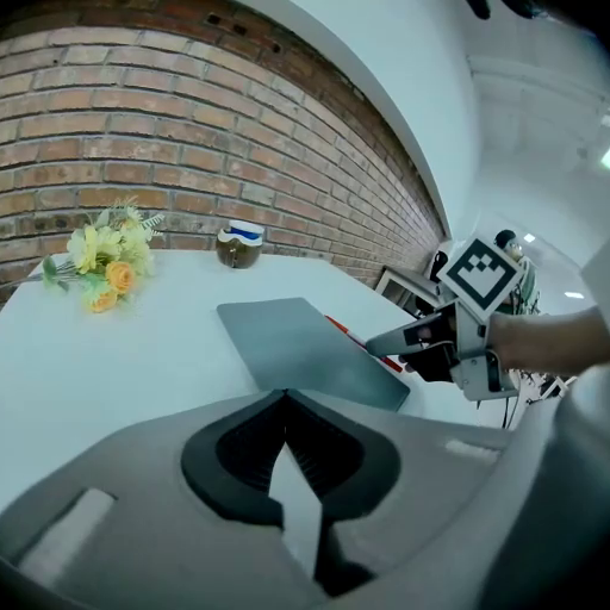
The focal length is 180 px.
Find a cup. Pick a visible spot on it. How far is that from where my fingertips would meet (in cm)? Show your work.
Where the fingertips would meet: pixel (298, 384), depth ≈ 11.0 cm
Cup: pixel (238, 244), depth ≈ 33.3 cm
Forward = object depth - fingertip depth = 33.3 - 11.0 = 22.3 cm
Right of the fingertips ≈ -9.9 cm
Down from the fingertips ≈ -16.4 cm
Distance = √(forward² + right² + down²) = √(22.3² + (-9.9)² + (-16.4)²) = 29.4 cm
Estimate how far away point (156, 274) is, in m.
0.257
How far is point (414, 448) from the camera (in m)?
0.042
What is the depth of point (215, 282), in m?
0.291
